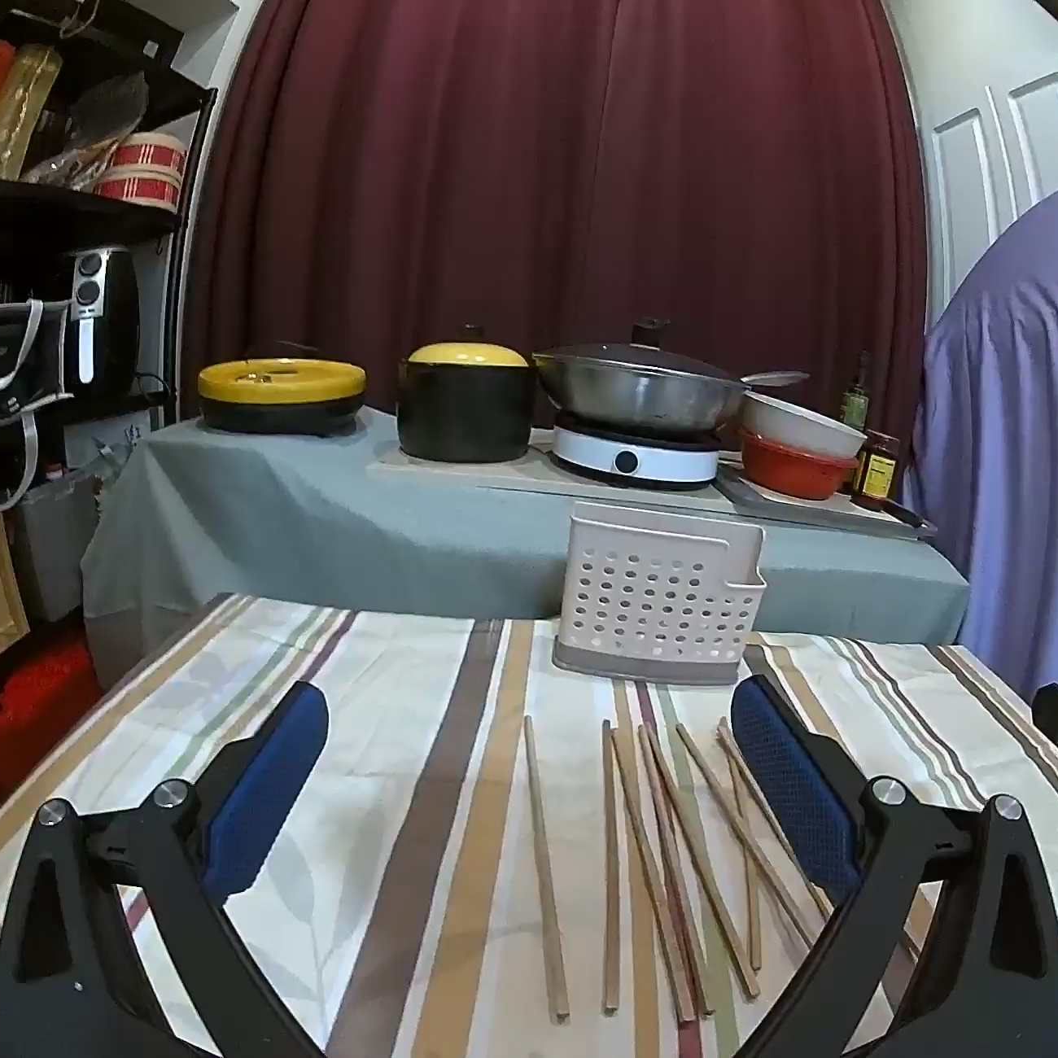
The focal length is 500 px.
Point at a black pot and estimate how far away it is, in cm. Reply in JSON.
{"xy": [464, 395], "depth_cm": 66.9}
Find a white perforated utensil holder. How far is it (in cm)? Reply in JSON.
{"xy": [663, 592], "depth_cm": 42.2}
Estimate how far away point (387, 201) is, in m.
0.882
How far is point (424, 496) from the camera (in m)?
0.626
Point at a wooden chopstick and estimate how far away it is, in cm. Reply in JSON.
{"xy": [554, 971], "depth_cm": 18.6}
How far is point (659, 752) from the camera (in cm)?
35.3
